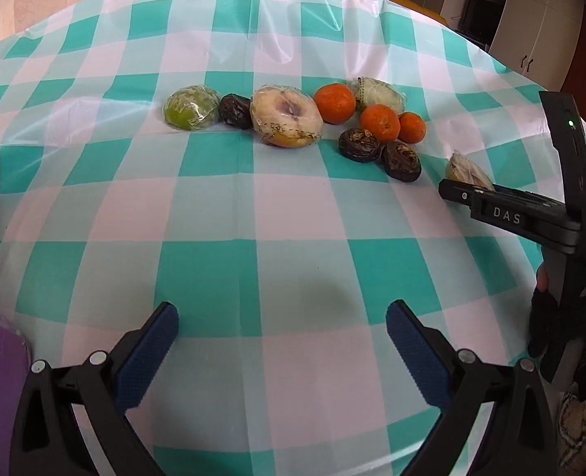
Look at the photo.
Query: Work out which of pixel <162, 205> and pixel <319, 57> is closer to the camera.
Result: Pixel <162, 205>.
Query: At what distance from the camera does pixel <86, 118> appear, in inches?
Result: 6.7 in.
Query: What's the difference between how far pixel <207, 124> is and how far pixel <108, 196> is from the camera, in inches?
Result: 2.3 in.
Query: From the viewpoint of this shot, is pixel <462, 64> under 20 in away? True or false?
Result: True.
